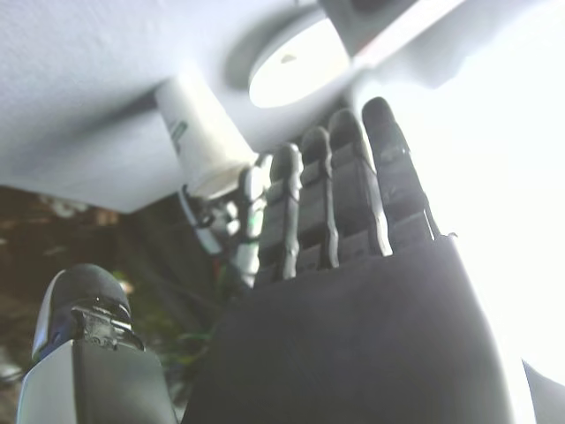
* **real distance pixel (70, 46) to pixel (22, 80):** 1.8 in
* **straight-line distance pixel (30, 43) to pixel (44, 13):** 1.0 in
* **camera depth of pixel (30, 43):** 7.2 in
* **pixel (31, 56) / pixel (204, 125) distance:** 5.5 in
